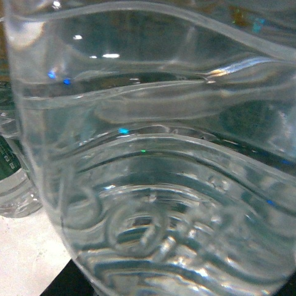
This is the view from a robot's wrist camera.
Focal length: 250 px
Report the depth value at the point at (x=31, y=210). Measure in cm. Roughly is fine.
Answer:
about 23 centimetres
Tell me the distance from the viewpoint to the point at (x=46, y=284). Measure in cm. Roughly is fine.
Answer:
about 19 centimetres
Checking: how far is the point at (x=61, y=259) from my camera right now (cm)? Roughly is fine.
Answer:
about 20 centimetres
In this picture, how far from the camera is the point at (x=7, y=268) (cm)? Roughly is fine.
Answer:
about 20 centimetres
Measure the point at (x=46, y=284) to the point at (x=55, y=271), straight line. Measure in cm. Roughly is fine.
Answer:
about 1 centimetre
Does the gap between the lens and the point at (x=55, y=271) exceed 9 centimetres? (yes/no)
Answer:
yes
